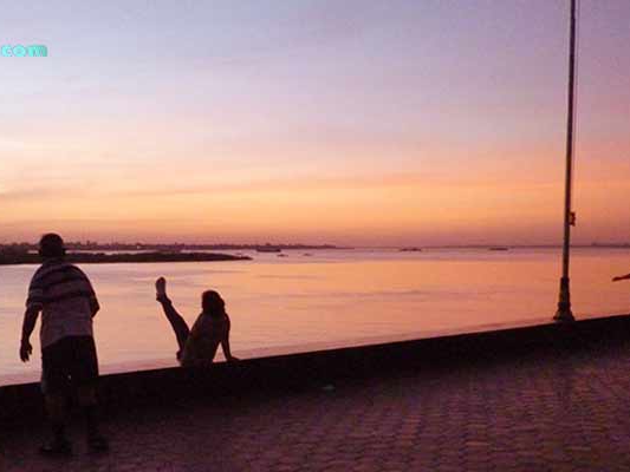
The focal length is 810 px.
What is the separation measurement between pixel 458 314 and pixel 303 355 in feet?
106

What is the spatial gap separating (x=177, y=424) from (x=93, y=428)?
126cm

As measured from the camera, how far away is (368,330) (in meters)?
33.5

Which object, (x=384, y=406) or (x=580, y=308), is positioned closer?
(x=384, y=406)

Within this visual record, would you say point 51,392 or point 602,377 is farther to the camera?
point 602,377

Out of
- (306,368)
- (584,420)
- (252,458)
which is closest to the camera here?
(252,458)

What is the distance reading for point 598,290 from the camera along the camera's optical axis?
61.5 m

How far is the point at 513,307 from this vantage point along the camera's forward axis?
153 ft

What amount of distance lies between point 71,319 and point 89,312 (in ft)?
0.71

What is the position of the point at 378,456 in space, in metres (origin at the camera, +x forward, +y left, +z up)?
(6.93, -0.54, -1.87)

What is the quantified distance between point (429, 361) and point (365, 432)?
15.1 ft

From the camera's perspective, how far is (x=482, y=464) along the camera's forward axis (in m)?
6.74

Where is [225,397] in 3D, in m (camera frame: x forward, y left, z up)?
(9.60, 1.07, -1.92)

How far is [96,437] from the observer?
706 centimetres

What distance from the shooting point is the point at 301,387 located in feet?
33.6

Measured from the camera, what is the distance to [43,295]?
22.1 ft

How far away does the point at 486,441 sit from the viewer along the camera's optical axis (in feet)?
24.6

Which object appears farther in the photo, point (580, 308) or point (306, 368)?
point (580, 308)

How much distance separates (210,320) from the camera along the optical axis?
9.58m

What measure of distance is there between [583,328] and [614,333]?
126cm

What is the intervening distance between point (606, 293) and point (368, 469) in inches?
2200

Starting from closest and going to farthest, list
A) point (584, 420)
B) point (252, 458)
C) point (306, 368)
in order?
point (252, 458), point (584, 420), point (306, 368)

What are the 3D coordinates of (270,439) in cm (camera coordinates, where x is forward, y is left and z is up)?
(754, 42, -190)
